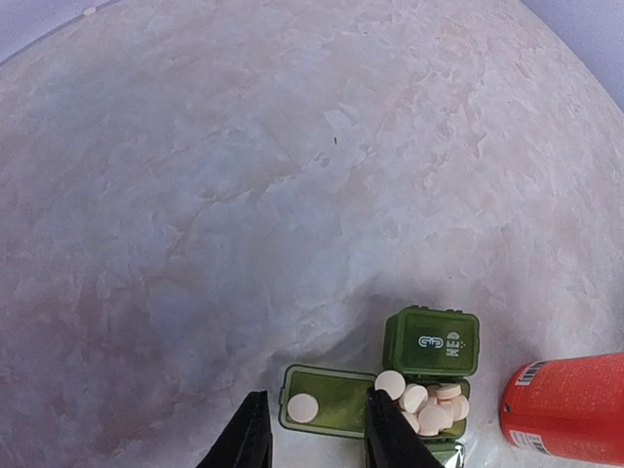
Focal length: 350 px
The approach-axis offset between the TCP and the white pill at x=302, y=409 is 0.021 m.
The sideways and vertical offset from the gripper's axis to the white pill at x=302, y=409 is 0.005 m left and 0.032 m down.
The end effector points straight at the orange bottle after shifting 0.110 m right and 0.032 m down.
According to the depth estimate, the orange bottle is 0.112 m from the camera.
